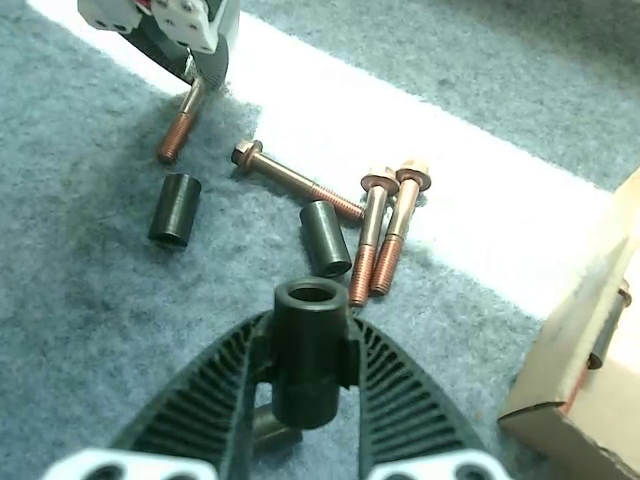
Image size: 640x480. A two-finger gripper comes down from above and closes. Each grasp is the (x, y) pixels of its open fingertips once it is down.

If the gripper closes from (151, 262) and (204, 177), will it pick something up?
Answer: Yes

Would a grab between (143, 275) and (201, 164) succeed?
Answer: Yes

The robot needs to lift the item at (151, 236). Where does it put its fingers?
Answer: [[136, 213], [218, 220]]

